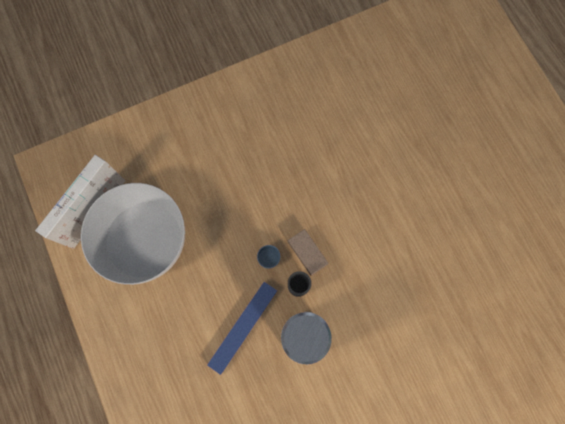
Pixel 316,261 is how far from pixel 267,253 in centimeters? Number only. 8.0
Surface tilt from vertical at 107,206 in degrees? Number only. 15
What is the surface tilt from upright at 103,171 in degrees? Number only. 1
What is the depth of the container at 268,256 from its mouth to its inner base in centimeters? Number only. 1.5
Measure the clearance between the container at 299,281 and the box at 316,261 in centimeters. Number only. 0.7
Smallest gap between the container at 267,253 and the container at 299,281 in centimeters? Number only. 2.8
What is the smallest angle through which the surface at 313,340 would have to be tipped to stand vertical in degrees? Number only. 90
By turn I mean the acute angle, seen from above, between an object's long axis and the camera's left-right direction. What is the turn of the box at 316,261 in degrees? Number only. 56
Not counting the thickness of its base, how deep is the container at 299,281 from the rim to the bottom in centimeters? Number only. 4.4
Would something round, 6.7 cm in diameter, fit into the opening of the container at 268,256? No.
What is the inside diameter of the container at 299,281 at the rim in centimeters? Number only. 3.0
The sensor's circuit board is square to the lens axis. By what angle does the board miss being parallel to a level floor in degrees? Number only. 13
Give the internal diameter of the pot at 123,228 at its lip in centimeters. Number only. 15.0
